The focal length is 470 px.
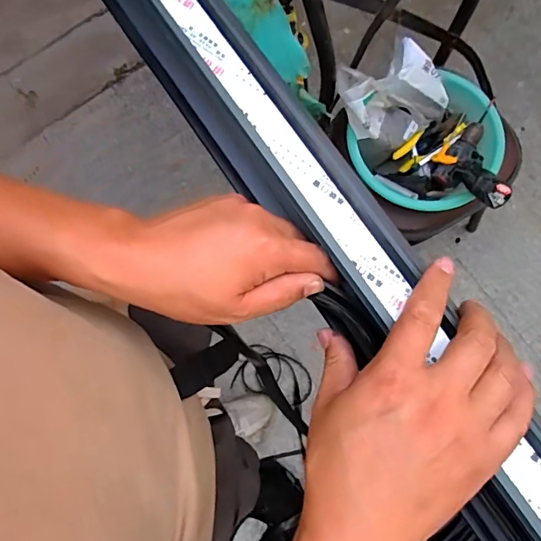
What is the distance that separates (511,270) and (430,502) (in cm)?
136.5

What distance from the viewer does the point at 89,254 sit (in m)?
0.309

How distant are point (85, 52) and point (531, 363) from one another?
1.727 meters

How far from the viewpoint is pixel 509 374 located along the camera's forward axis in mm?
286

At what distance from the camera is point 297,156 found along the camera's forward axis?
34.0 centimetres

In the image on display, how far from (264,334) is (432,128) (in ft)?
2.404

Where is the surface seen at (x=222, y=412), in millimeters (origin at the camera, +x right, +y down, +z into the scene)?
(-67, 196, 652)

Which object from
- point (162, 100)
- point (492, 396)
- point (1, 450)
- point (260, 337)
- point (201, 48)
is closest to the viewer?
point (1, 450)

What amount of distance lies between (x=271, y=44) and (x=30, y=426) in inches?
26.99

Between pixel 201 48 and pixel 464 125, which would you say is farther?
pixel 464 125

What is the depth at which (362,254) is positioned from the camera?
1.063ft

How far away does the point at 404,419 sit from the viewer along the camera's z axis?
273 mm

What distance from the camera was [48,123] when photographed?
1.589 m

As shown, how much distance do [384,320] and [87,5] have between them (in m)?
1.755

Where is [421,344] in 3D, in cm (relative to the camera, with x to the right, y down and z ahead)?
(9.2, 4.5, 28.9)

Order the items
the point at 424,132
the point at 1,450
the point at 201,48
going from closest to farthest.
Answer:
1. the point at 1,450
2. the point at 201,48
3. the point at 424,132

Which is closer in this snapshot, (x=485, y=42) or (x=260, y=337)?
(x=260, y=337)

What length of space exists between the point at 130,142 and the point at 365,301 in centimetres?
143.1

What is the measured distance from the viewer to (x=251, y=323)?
1.392m

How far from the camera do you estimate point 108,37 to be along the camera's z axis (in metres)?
1.587

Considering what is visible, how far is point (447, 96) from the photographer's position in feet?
3.262

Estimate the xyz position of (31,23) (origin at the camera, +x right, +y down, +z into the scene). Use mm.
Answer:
(-817, -842, 1615)

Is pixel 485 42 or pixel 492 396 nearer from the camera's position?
pixel 492 396
